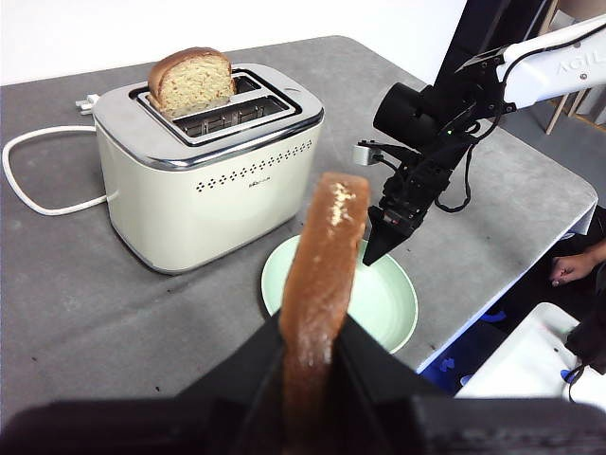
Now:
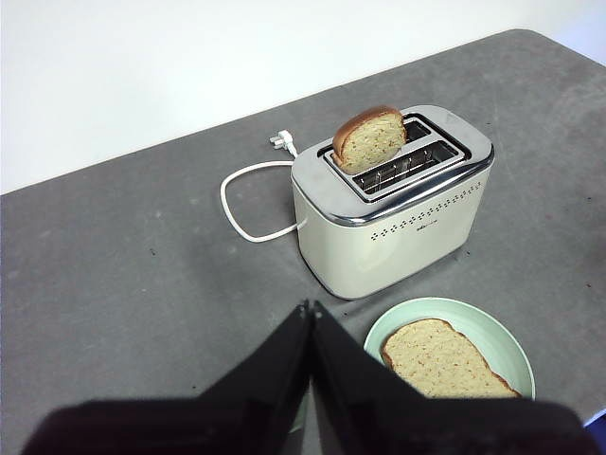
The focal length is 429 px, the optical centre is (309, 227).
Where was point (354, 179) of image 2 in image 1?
[175, 122]
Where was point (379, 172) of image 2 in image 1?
[205, 122]
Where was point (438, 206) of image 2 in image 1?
[271, 159]
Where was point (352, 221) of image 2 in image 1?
[173, 164]
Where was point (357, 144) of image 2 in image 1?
[178, 86]
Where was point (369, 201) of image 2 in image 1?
[193, 145]
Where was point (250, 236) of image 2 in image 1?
[42, 208]
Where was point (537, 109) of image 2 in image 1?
[358, 102]
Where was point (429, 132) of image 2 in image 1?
[259, 87]
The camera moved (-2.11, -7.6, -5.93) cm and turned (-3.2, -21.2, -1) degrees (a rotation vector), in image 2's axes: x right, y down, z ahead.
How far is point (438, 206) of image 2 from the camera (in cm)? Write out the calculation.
In image 1: (271, 159)
Lens distortion: small
Corrected for the turn = (271, 159) rotated by (3.2, 21.2, 1) degrees = (435, 132)
Parallax in y = 132 − 206 = -74 px
Pixels from centre = 132 − 227 = -95 px
Depth = (focal length × move down − pixels from centre × move ahead) / parallax = (429 × (-7.6) − (-95) × (-5.93)) / (-74) = (-3260.4 − 563.35) / (-74) = -3823.75 / (-74) = 51.7 cm
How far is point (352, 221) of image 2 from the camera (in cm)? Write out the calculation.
In image 1: (173, 164)
Lens distortion: small
Corrected for the turn = (173, 164) rotated by (3.2, 21.2, 1) degrees = (337, 142)
Parallax in y = 142 − 221 = -79 px
Pixels from centre = 142 − 227 = -85 px
Depth = (focal length × move down − pixels from centre × move ahead) / parallax = (429 × (-7.6) − (-85) × (-5.93)) / (-79) = (-3260.4 − 504.05) / (-79) = -3764.45 / (-79) = 47.7 cm
